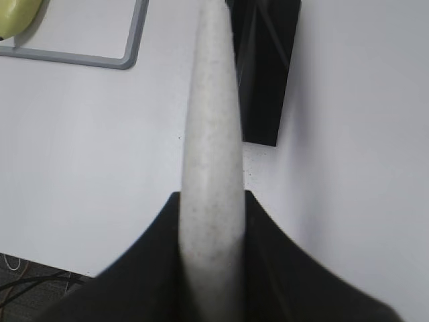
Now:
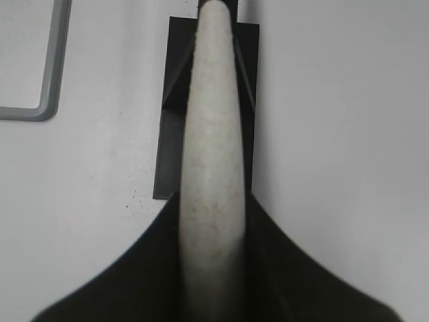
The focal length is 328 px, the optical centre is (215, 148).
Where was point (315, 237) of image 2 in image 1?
[331, 176]
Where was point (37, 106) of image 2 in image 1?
[122, 57]
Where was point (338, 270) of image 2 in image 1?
[349, 206]
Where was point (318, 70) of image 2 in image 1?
[351, 34]
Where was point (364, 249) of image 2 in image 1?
[377, 191]
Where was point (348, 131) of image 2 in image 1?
[374, 88]
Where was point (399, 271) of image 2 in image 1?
[408, 214]
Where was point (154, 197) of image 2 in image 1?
hidden
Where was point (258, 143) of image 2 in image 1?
[290, 95]
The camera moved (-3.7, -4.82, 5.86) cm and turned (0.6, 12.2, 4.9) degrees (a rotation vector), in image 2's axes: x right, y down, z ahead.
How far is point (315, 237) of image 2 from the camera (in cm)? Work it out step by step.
Same point in image 1: (331, 176)
Lens distortion: small
Corrected for the turn = (331, 176) rotated by (-0.6, -12.2, -4.9) degrees = (259, 171)
Disparity in y = 171 - 237 = -66 px
Pixels from centre = 171 - 148 = 23 px
Depth = (focal length * move down - pixels from centre * move ahead) / disparity = (328 * (-4.82) - 23 * 5.86) / (-66) = (-1580.96 - 134.78) / (-66) = -1715.74 / (-66) = 26.0 cm
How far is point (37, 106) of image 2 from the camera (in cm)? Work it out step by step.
Same point in image 1: (122, 57)
Lens distortion: small
Corrected for the turn = (122, 57) rotated by (-0.6, -12.2, -4.9) degrees = (33, 65)
Disparity in y = 65 - 106 = -41 px
Pixels from centre = 65 - 148 = -83 px
Depth = (focal length * move down - pixels from centre * move ahead) / disparity = (328 * (-4.82) - (-83) * 5.86) / (-41) = (-1580.96 - (-486.38)) / (-41) = -1094.58 / (-41) = 26.7 cm
